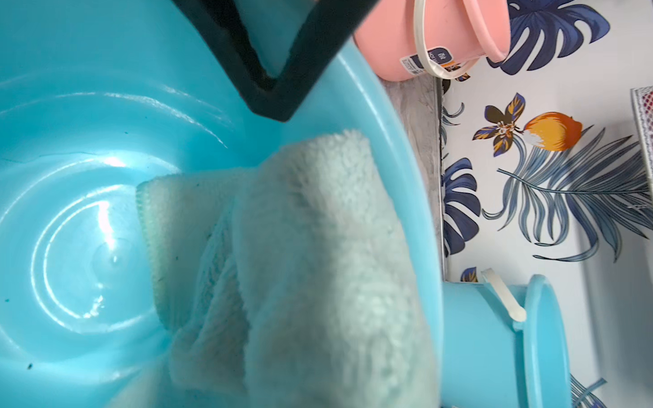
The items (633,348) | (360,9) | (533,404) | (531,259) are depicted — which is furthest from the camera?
(531,259)

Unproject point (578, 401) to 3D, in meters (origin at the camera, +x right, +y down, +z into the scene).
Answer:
(0.397, 0.289, 0.522)

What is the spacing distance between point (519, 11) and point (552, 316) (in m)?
0.581

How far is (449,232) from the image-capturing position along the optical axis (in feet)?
2.330

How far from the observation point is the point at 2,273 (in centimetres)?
15.5

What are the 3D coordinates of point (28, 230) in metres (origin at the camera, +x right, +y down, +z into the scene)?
(-0.161, 0.013, 0.160)

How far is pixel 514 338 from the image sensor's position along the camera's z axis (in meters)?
0.383

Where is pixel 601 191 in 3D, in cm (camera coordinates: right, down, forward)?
(45.9, -2.2, 51.9)

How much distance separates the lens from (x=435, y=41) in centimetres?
40.7

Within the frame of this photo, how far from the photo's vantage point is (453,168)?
2.363 ft

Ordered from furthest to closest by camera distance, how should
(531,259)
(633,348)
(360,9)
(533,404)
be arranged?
(531,259), (633,348), (533,404), (360,9)

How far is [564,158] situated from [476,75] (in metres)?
0.265

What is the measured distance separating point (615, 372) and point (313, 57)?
26.02 inches

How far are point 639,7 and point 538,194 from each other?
0.329 meters

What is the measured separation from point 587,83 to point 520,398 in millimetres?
510

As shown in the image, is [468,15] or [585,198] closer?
[468,15]

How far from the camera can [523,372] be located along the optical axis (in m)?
0.369

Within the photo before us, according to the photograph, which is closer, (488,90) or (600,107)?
(600,107)

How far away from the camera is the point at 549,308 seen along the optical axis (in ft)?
1.586

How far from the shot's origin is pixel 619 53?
0.513 metres

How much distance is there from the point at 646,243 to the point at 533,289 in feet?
0.769

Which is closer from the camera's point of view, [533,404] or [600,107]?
[533,404]

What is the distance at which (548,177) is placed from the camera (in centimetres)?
57.5
